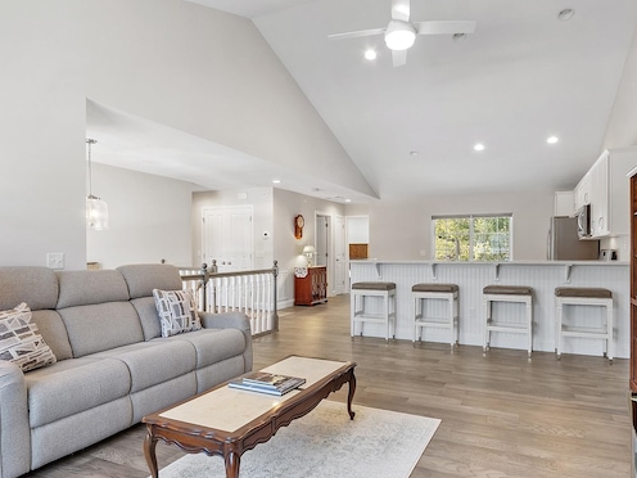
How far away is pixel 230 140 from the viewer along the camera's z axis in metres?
4.99

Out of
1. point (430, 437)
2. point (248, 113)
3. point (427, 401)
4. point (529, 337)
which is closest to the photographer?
point (430, 437)

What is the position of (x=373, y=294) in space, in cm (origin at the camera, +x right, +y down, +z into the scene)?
(71, 72, 528)

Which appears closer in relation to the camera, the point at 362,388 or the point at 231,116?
the point at 362,388

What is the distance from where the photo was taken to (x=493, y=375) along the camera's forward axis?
3773mm

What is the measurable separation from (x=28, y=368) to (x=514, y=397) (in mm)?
3407

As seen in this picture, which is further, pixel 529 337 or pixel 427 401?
pixel 529 337

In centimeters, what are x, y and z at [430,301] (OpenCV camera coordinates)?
(146, 81, 525)

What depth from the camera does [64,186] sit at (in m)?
3.51

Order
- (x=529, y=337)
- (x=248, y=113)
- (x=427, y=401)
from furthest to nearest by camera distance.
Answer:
(x=248, y=113), (x=529, y=337), (x=427, y=401)

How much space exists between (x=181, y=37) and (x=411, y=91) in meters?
3.01

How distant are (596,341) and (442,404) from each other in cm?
253

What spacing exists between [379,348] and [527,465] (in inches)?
108

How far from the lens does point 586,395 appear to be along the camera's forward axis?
126 inches

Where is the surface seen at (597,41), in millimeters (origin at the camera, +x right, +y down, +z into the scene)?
(3133, -2206, 4499)

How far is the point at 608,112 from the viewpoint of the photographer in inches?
215

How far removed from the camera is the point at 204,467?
2.33 meters

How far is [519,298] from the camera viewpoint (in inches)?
176

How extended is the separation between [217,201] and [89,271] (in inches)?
213

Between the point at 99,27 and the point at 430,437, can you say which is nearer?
the point at 430,437

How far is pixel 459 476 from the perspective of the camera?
2122 millimetres

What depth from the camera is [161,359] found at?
2954mm

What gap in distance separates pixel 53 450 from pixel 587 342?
4953 millimetres
